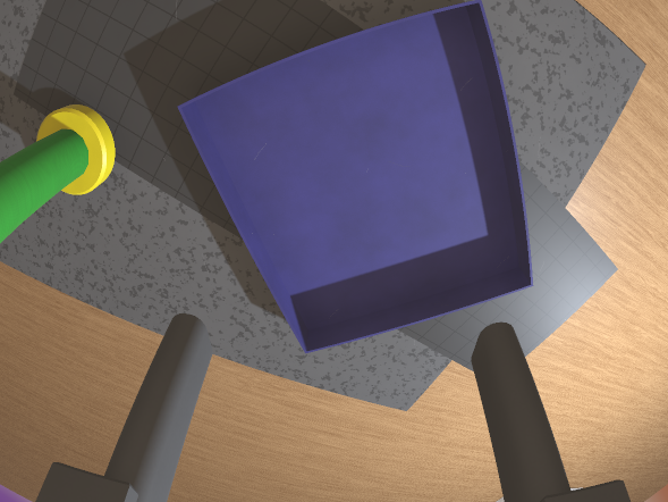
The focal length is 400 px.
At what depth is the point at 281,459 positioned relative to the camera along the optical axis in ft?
6.134

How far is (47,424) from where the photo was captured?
6.119 feet

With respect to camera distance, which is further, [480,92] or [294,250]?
[294,250]

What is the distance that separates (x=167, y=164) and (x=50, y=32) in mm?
186

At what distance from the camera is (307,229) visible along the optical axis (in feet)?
1.263

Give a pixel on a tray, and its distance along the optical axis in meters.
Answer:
(373, 175), 0.357 meters

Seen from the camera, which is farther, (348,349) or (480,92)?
(348,349)

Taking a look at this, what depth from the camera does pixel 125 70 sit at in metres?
0.305

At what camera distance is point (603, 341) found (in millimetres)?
1479

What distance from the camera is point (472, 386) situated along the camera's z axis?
5.192 feet

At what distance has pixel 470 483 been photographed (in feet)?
6.775

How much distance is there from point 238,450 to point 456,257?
73.04 inches

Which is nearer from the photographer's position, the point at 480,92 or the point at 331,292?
the point at 480,92

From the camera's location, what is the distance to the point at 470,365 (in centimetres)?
48.6

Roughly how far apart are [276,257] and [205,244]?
7.4cm

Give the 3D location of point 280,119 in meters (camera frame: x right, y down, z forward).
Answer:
(-0.046, -0.112, 0.331)

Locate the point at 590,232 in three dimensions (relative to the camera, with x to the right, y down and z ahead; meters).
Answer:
(0.894, -0.064, 1.208)

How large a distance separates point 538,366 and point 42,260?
1.745 metres
